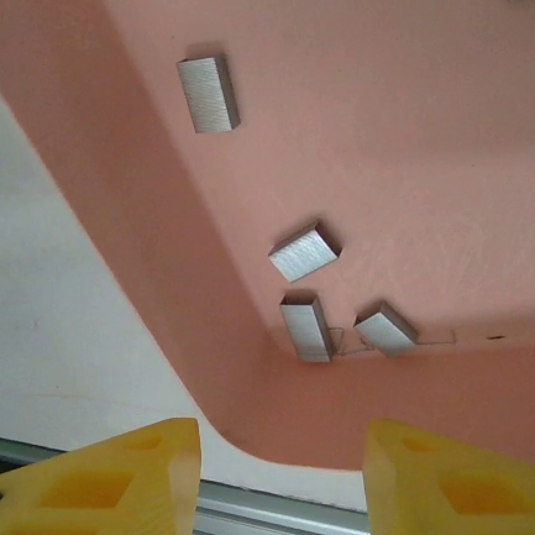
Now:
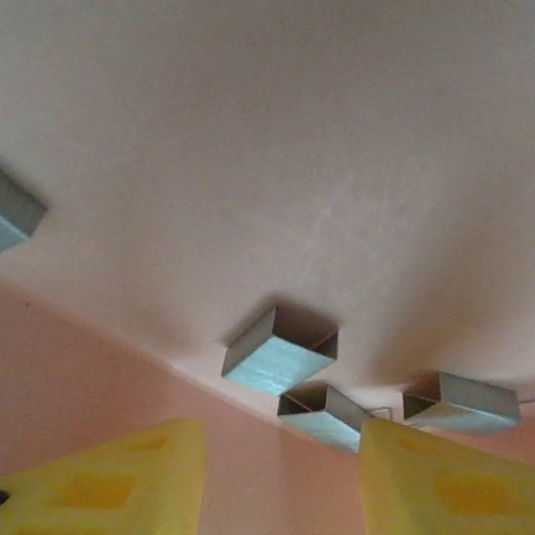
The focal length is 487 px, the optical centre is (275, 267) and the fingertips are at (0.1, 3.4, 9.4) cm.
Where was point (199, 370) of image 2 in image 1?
[252, 251]
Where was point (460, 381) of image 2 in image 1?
[392, 313]
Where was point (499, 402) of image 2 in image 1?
[408, 335]
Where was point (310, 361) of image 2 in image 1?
[323, 256]
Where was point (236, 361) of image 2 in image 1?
[281, 246]
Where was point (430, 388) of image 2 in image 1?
[373, 315]
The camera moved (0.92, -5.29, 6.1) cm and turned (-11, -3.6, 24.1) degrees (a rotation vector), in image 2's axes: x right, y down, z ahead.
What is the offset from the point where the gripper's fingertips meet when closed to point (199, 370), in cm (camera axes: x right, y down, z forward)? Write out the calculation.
Match in image 1: (252, 251)
Lens distortion: small
Corrected for the turn = (252, 251) rotated by (11, 3.6, -24.1) degrees = (257, 163)
Parallax in y = 163 - 370 = -207 px
Pixels from centre = 163 - 267 = -104 px
Depth = (focal length × move down - pixels from centre × move ahead) / parallax = (487 × (-5.29) - (-104) × 6.1) / (-207) = (-2576.23 - (-634.4)) / (-207) = -1941.83 / (-207) = 9.4 cm
Right of the camera = (x - centre x) × depth / focal length = (199 - 275) × 9.4 / 487 = -1.5 cm
Down from the camera = (y - centre y) × depth / focal length = (370 - 267) × 9.4 / 487 = 2.0 cm
From the fingertips = (right, down, depth) - fingertips = (-1.5, 2.0, 9.4) - (0.1, 3.4, 9.4) = (-1.6, -1.4, 0.0) cm
If I closed now, would that point be between the fingertips? maybe
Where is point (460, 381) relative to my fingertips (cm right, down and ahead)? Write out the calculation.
Match in image 1: (392, 313)
Lens distortion: small
Corrected for the turn = (392, 313) rotated by (11, 3.6, -24.1) degrees = (415, 162)
Parallax in y = 162 - 381 = -219 px
Pixels from centre = 162 - 267 = -105 px
Depth = (focal length × move down - pixels from centre × move ahead) / parallax = (487 × (-5.29) - (-105) × 6.1) / (-219) = (-2576.23 - (-640.5)) / (-219) = -1935.73 / (-219) = 8.8 cm
Right of the camera = (x - centre x) × depth / focal length = (460 - 275) × 8.8 / 487 = 3.3 cm
Down from the camera = (y - centre y) × depth / focal length = (381 - 267) × 8.8 / 487 = 2.1 cm
From the fingertips = (right, down, depth) - fingertips = (3.3, 2.1, 8.8) - (0.1, 3.4, 9.4) = (3.2, -1.3, -0.6) cm
If I closed now, would that point be between the fingertips? maybe
